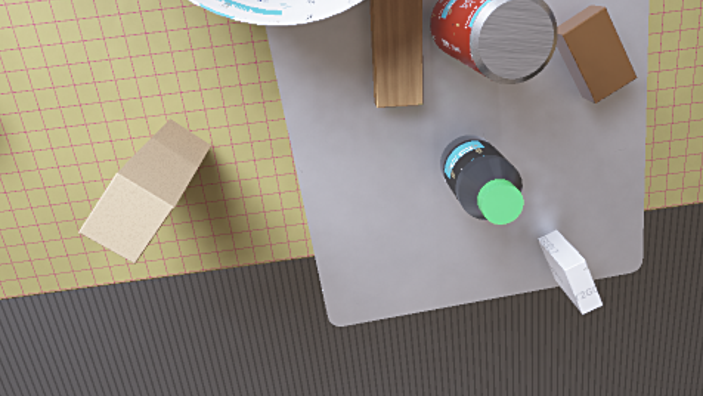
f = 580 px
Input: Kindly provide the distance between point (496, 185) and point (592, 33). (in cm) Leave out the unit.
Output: 14.9
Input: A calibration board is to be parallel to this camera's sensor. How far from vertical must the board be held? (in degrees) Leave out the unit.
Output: 69
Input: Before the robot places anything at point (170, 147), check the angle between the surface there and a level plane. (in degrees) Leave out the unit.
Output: 90
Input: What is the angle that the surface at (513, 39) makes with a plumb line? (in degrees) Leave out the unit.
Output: 90
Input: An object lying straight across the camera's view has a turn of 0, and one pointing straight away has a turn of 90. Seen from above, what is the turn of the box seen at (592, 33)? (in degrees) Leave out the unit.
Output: 57
